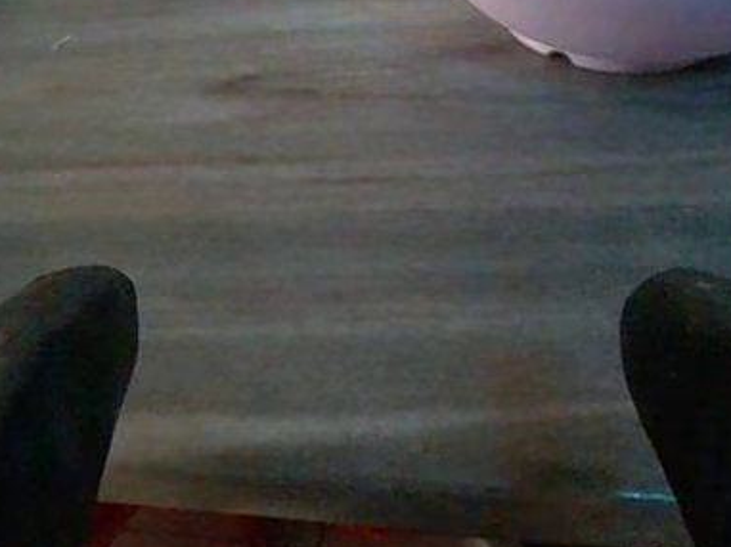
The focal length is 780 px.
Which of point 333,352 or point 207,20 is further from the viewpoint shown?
point 207,20

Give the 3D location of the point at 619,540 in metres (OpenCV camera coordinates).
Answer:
(0.040, 0.042, 0.123)

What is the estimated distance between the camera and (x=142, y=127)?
0.631 feet

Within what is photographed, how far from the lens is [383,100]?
0.653 feet

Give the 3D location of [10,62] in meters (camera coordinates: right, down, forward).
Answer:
(-0.102, -0.061, 0.218)

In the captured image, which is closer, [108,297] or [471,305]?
[108,297]

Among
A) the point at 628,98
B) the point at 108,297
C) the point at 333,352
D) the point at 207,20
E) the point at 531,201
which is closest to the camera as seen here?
the point at 108,297

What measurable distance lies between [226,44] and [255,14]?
20 millimetres

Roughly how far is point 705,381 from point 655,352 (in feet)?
0.038

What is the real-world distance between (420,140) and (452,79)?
0.099 feet

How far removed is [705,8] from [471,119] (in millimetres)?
56

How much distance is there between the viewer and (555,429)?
127 millimetres

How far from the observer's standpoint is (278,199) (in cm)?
17.0

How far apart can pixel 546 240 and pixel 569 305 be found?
0.061ft

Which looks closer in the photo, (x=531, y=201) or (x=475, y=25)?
(x=531, y=201)

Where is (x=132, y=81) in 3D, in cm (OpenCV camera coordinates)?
(-6.4, -5.2, 20.9)

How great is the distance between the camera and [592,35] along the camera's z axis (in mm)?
189

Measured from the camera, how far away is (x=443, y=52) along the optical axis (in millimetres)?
217

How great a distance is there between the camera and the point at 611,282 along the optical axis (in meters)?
0.151

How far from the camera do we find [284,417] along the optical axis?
128 mm

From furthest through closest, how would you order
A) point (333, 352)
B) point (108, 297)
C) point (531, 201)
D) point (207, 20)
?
point (207, 20) → point (531, 201) → point (333, 352) → point (108, 297)

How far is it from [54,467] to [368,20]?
0.189 meters

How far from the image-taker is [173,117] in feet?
0.640
